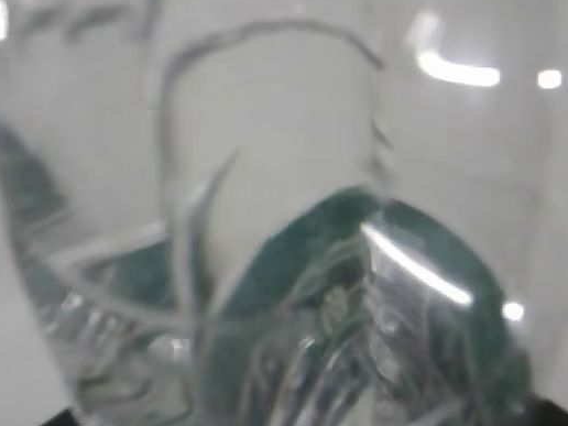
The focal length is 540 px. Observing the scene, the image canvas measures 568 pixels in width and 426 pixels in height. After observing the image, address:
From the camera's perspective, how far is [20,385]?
0.289 m

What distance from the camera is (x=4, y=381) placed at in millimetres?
280

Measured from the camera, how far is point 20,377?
0.289 metres

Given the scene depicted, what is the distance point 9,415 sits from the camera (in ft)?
0.930

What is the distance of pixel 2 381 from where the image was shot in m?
0.279

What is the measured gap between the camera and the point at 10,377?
283mm
